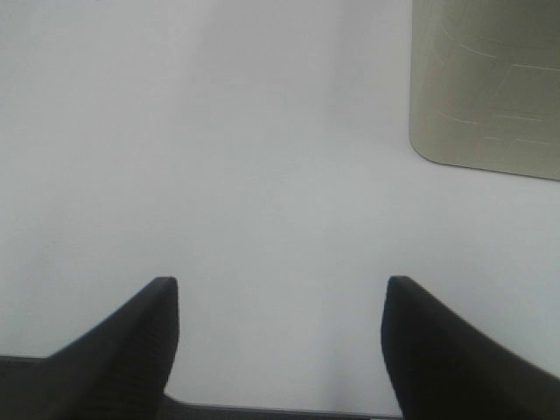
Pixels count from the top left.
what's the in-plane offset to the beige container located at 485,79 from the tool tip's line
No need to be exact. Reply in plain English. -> The end effector points straight at the beige container located at 485,79 after shifting 6 inches right and 1 inch up.
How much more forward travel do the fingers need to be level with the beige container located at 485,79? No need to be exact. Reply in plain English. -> Along where the gripper points, the separation between its tips and the beige container located at 485,79 is 9 inches.
